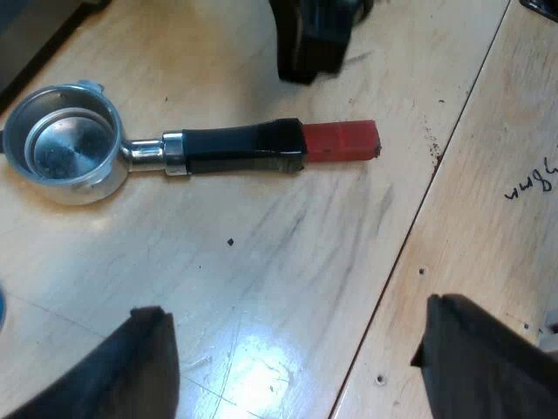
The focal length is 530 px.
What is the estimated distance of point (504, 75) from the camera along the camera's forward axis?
0.392 meters

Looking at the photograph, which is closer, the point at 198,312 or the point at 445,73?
the point at 198,312

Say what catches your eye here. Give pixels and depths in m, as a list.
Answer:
- metal holder [174, 154]: 0.303 m
- pale wooden worktop [261, 288]: 0.302 m

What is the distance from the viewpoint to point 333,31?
215mm

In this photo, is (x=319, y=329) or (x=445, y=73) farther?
(x=445, y=73)

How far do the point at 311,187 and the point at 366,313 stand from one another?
85 mm

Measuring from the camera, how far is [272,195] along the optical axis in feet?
1.070

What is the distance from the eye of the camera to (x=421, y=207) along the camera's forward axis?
33.9cm

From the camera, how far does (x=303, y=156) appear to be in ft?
1.029

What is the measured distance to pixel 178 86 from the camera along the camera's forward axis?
0.346 metres

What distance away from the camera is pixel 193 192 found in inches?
12.56

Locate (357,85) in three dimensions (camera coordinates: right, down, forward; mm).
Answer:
(49, -95, 368)

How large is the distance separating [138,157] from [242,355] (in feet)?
0.413

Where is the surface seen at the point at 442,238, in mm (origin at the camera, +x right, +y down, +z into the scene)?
(98, 10, 332)

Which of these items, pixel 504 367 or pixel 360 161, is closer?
pixel 504 367

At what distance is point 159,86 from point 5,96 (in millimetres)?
89

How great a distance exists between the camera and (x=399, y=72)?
0.379 metres

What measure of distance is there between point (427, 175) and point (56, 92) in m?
0.228
